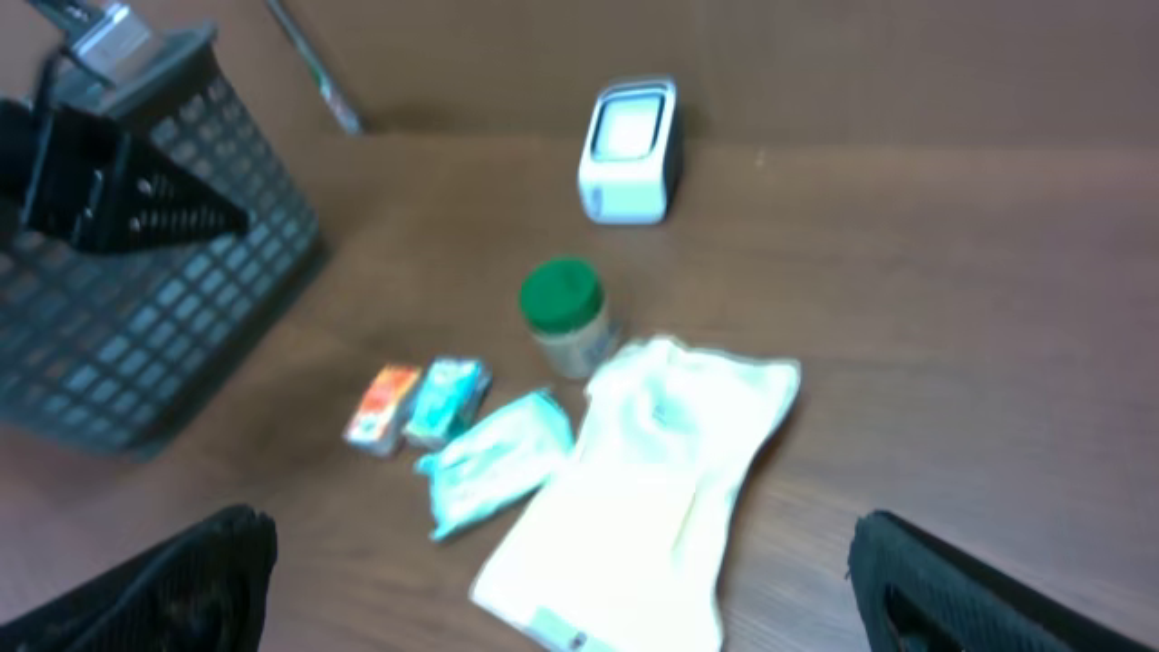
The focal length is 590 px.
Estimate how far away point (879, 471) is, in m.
0.376
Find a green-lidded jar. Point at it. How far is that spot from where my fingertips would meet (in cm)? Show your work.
Where the fingertips would meet: pixel (573, 539), depth ≈ 9.5 cm
Green-lidded jar: pixel (562, 296), depth ≈ 45.4 cm
Ahead = object depth - fingertip depth = 45.4 - 9.5 = 35.9 cm
Right of the fingertips ≈ -0.9 cm
Down from the fingertips ≈ -5.6 cm
Distance = sqrt(ahead^2 + right^2 + down^2) = sqrt(35.9^2 + (-0.9)^2 + (-5.6)^2) = 36.3 cm
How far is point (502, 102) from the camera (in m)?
0.793
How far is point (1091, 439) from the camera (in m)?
0.348
